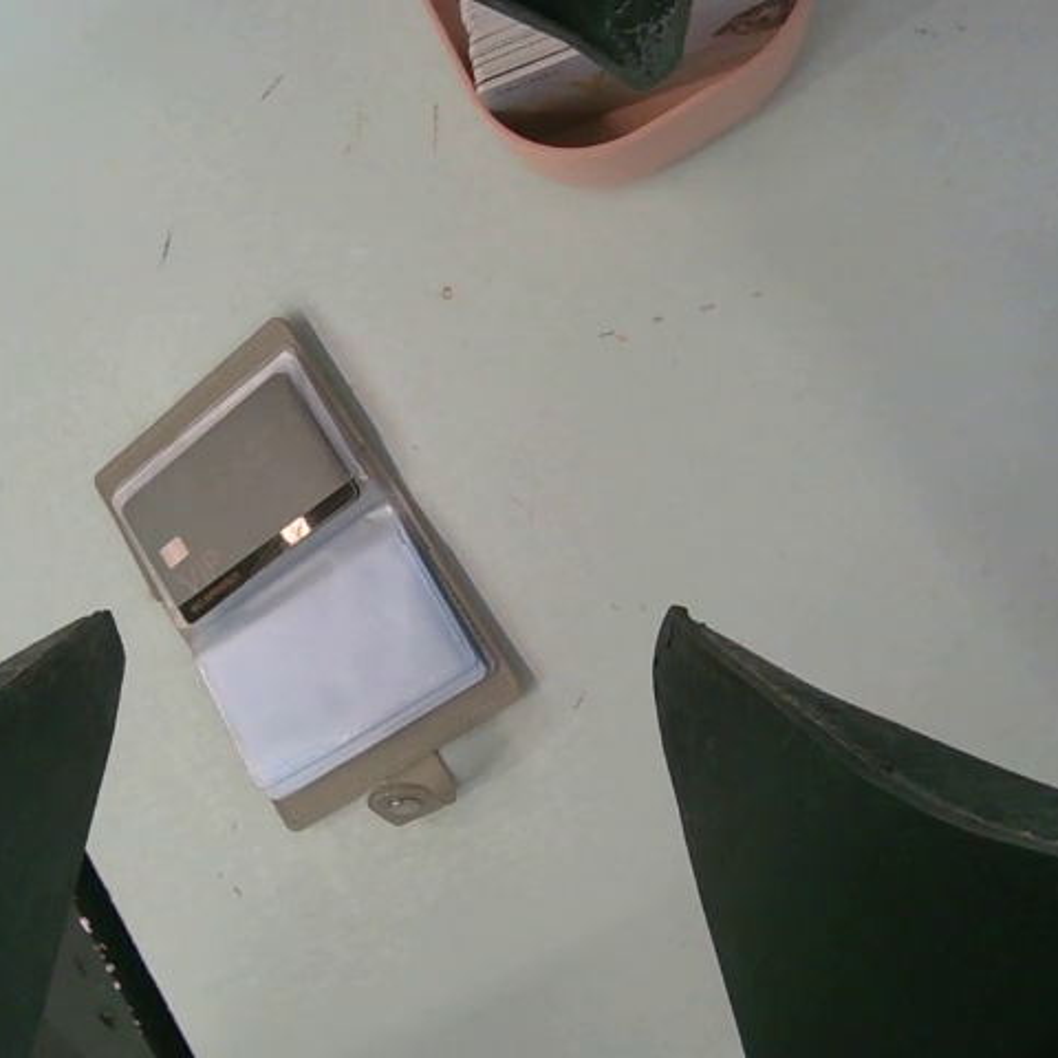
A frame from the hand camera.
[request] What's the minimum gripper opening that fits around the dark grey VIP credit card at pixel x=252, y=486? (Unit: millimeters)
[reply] My estimate is 54 mm.
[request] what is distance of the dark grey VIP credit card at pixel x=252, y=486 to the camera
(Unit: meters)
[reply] Maybe 0.341 m.
